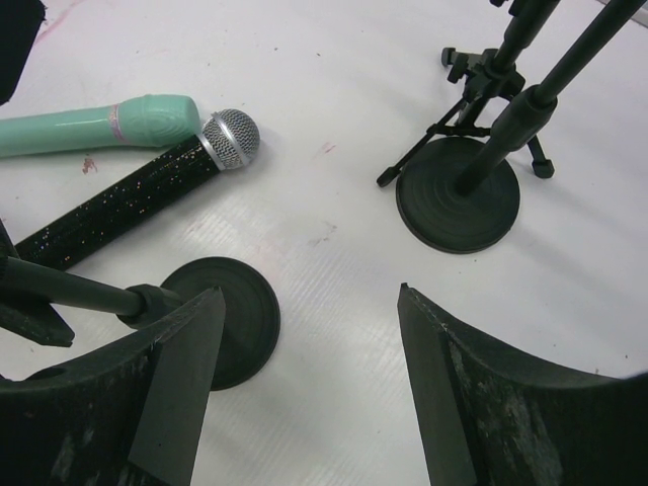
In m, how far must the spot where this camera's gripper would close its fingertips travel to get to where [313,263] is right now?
0.200

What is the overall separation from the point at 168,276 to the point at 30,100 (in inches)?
9.32

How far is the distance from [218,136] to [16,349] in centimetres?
24.7

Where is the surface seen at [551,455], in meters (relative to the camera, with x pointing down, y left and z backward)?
(0.029, -0.031, -0.055)

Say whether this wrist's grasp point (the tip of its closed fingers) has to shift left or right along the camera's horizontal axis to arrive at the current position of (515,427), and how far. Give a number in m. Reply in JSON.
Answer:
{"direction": "right", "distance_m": 0.034}

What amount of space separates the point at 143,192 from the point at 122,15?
0.227m

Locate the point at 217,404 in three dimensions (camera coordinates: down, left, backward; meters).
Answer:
(0.129, 0.089, -0.320)

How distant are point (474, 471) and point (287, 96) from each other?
37.5cm

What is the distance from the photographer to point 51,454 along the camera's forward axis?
0.058 metres

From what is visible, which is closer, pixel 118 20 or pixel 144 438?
pixel 144 438

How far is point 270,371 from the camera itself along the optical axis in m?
0.327

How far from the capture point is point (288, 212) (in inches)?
14.22

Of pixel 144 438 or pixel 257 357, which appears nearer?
pixel 144 438

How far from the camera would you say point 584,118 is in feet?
1.267

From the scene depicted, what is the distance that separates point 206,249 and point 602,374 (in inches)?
13.89

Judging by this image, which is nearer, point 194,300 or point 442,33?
point 194,300

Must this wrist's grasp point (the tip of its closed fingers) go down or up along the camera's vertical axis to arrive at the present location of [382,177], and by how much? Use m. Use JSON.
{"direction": "up", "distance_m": 0.080}

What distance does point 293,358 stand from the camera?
1.080 feet

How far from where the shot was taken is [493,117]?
385 millimetres

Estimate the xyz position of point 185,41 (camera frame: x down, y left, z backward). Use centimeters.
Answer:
(-21.1, 14.6, -40.8)

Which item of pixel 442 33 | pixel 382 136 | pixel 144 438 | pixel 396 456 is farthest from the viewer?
pixel 442 33

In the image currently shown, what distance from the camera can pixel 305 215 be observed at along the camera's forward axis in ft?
1.183

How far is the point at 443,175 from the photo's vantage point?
0.351m

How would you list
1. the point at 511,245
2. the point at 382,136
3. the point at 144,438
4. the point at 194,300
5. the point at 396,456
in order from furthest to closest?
the point at 382,136
the point at 511,245
the point at 396,456
the point at 194,300
the point at 144,438

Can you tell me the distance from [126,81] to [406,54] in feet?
0.936

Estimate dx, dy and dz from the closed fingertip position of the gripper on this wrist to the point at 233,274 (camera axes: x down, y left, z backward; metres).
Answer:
(0.005, 0.072, -0.185)

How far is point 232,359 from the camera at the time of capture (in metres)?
0.317
